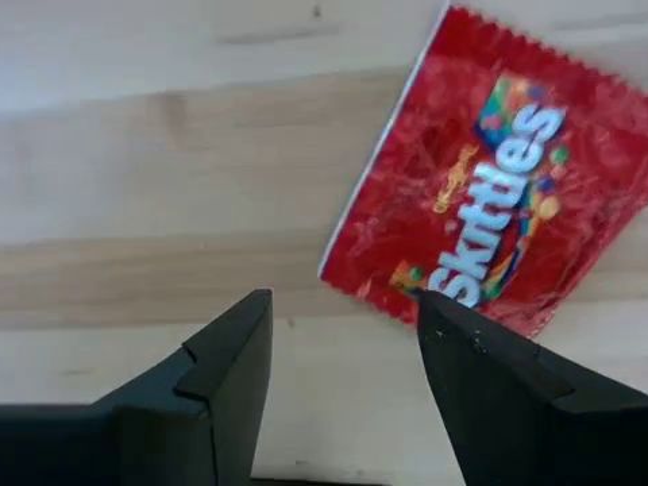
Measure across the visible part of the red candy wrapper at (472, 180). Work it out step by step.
Physical span ≈ 6.6 cm
Edges: (382, 136), (605, 246)
Apparent span = √((605 - 382)² + (246 - 136)²) = 249 px
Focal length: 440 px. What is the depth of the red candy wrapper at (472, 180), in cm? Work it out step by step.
Distance = focal length × physical span / apparent span = 440 × 6.6 / 249 = 11.7 cm
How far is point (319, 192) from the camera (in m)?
0.129
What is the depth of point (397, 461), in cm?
15.2
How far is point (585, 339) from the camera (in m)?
0.128
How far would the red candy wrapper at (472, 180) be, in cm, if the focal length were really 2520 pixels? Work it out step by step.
Distance = focal length × physical span / apparent span = 2520 × 6.6 / 249 = 66.8 cm
